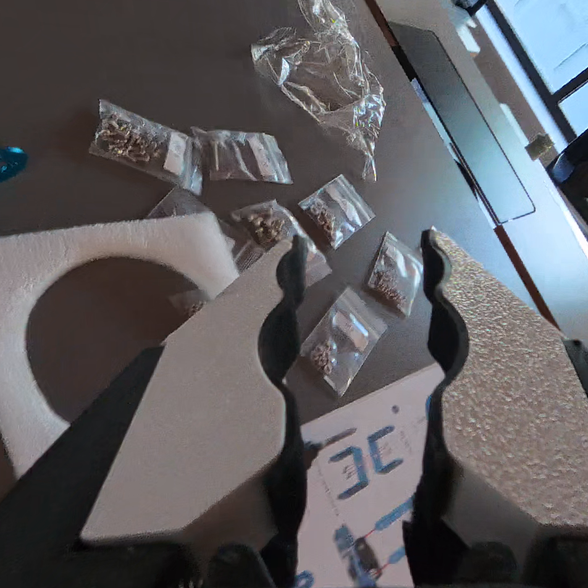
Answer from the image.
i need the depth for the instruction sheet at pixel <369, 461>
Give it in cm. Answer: approximately 29.1 centimeters
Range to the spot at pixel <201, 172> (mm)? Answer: approximately 314 millimeters
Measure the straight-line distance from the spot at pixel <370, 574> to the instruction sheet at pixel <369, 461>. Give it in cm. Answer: approximately 5.8 centimeters
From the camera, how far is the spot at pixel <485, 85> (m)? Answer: approximately 0.607 meters
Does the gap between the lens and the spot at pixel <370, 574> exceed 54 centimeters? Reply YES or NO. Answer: NO
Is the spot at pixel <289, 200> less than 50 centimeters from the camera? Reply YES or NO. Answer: YES
